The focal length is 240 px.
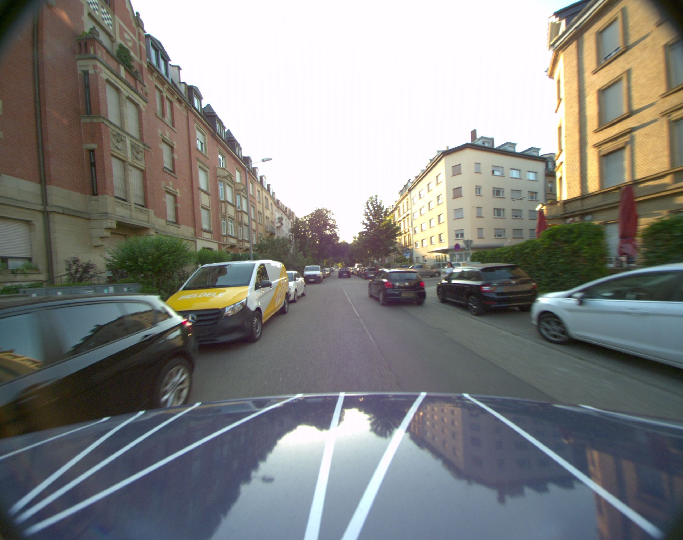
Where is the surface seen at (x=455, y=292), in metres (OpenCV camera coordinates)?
(3.78, 0.67, 8.03)

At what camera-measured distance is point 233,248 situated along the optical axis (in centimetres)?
2661

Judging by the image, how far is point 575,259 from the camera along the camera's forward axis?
8.41 m

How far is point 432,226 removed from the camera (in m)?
37.9

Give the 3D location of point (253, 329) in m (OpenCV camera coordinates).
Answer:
(-1.92, 1.21, 5.12)

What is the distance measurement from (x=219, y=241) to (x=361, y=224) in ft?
54.2

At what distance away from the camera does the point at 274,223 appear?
46.4 m

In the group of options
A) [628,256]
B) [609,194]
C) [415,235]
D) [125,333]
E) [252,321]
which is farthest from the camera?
[415,235]

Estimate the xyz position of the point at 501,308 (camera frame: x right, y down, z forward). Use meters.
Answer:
(4.28, 0.98, 6.48)

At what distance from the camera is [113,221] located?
37.2ft

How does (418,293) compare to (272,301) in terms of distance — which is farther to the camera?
(418,293)

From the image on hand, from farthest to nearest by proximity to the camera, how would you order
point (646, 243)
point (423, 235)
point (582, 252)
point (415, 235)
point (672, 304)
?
1. point (415, 235)
2. point (423, 235)
3. point (582, 252)
4. point (646, 243)
5. point (672, 304)

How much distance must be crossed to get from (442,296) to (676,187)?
12.2m

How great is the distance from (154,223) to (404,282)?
617 inches

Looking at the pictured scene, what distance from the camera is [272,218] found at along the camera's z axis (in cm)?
4503

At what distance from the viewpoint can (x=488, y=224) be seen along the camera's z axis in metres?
31.9

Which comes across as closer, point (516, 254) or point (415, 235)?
point (516, 254)

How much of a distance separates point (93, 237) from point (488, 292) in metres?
16.2

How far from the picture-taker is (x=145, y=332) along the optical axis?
260 centimetres

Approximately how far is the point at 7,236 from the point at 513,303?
16.9 meters

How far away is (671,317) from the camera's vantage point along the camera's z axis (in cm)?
282

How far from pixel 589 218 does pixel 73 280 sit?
25.7m

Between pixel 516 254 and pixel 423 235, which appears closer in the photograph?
pixel 516 254
